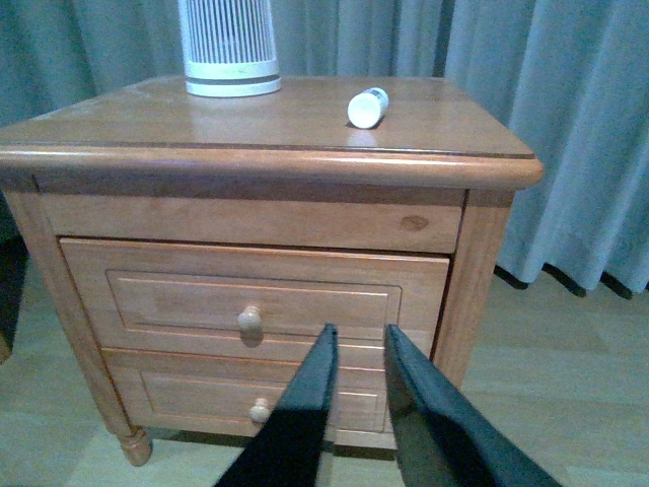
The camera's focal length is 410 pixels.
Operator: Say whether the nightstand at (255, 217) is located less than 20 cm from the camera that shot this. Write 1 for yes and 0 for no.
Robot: 0
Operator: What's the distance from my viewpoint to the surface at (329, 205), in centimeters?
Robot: Its depth is about 34.4 cm.
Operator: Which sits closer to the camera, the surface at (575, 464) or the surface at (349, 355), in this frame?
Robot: Going with the surface at (349, 355).
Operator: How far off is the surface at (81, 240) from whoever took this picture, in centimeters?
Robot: 39.0 cm.
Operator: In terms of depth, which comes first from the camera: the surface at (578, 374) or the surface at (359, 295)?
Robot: The nearer one is the surface at (359, 295).
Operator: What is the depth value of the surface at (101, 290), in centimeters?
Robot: The depth is 42.0 cm.
